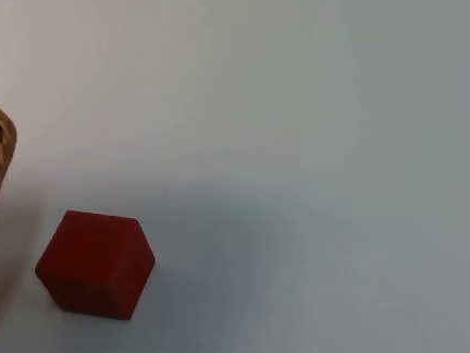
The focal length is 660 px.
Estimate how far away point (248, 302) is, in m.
0.43
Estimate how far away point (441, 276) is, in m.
0.42
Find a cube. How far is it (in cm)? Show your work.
Position in the image: (95, 264)
Edges: (41, 256), (151, 272)
Size in the image = sqrt((151 - 41)^2 + (272 - 256)^2) = 111 px
Real size ≈ 6.9 cm
Distance from the camera = focal length * real size / size in the image = 660 * 6.9 / 111 = 41.0 cm
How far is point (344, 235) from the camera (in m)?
0.45
